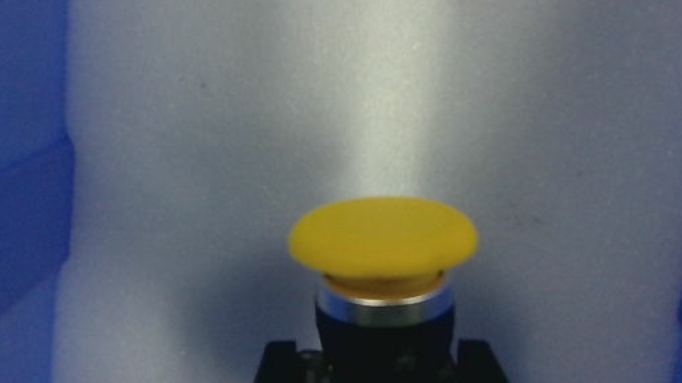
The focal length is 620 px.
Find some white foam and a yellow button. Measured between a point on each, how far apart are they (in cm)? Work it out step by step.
White foam: pixel (483, 23), depth: about 16.1 cm
Yellow button: pixel (390, 240), depth: about 13.2 cm
Difference in the image plane: about 5.9 cm
Depth difference = 16.1 - 13.2 = 2.9 cm
Straight-line distance = sqrt(difference in the image plane^2 + depth difference^2) = sqrt(5.9^2 + 2.9^2) = 6.6 cm
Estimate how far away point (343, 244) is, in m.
0.131
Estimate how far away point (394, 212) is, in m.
0.146
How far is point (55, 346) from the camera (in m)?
0.170
